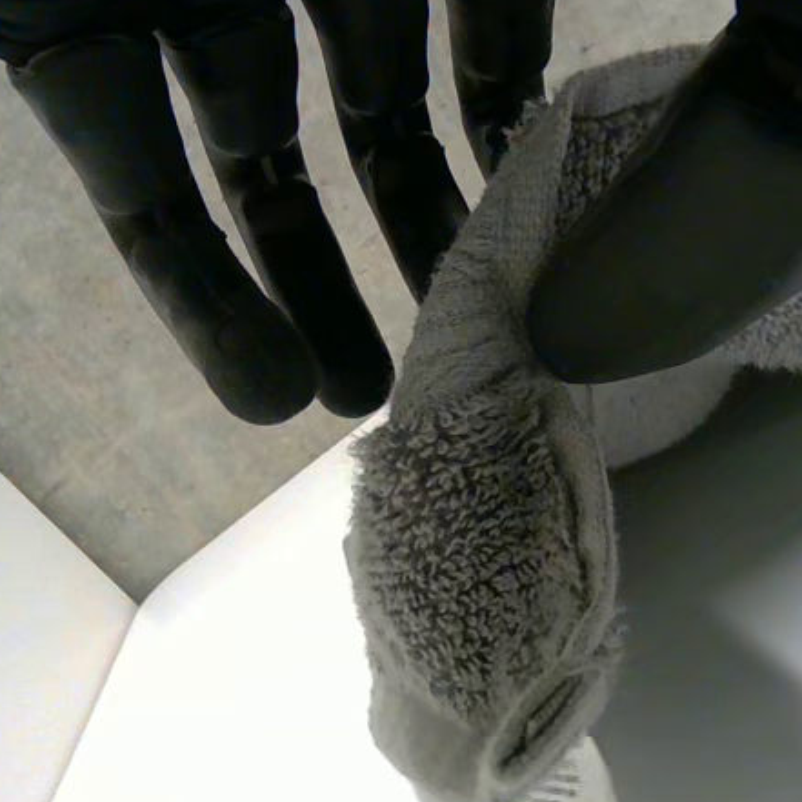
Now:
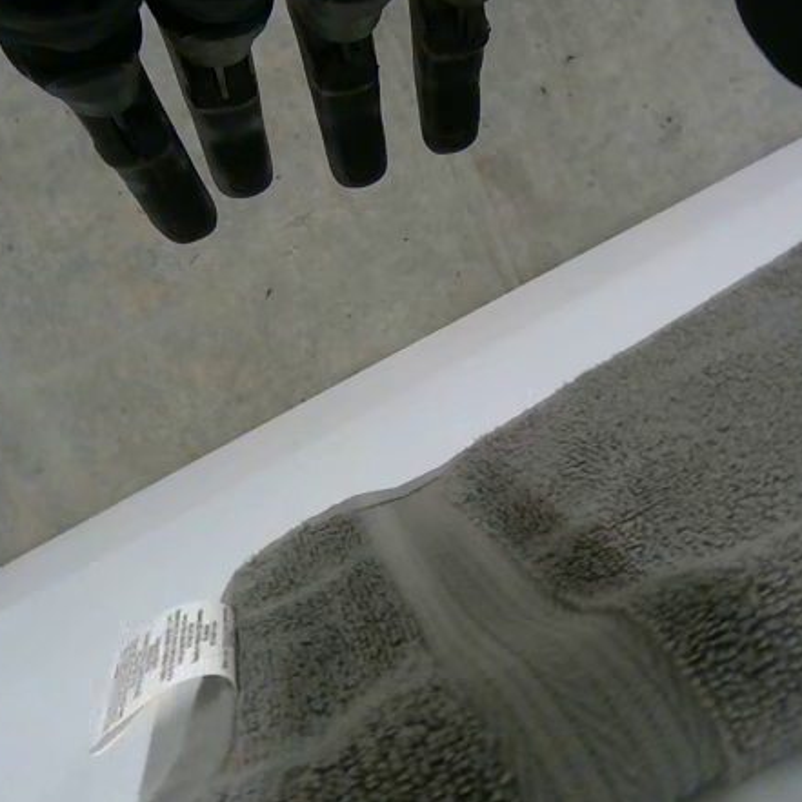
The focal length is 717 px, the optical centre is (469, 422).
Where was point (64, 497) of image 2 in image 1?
[214, 506]
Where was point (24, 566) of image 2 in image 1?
[196, 566]
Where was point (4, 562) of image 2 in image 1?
[176, 566]
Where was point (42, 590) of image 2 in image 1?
[220, 581]
